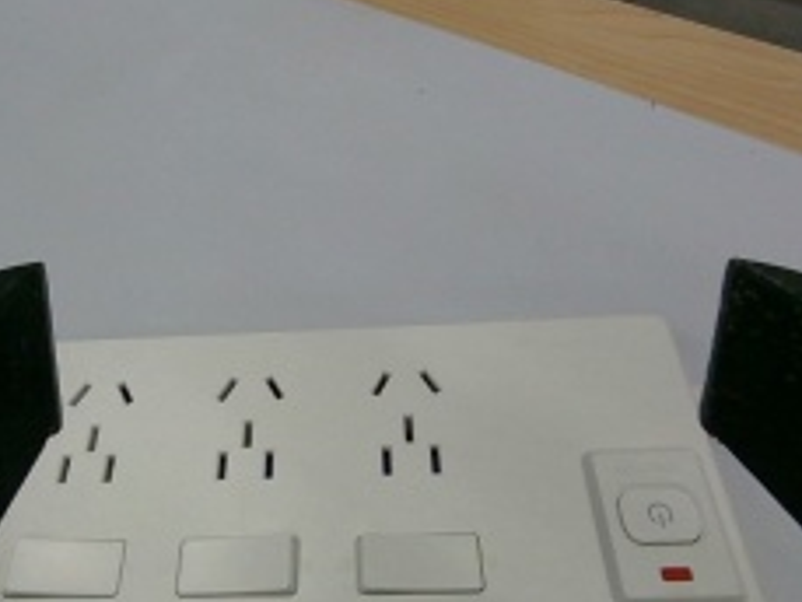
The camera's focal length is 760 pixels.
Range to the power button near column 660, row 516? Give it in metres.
Around 0.181 m.
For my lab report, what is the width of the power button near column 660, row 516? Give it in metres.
Around 0.013 m.
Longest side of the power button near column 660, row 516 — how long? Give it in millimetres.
Around 19 mm.
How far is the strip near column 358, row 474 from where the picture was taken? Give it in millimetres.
Around 198 mm.
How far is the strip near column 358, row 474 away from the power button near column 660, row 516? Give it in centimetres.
Around 7.3 cm.
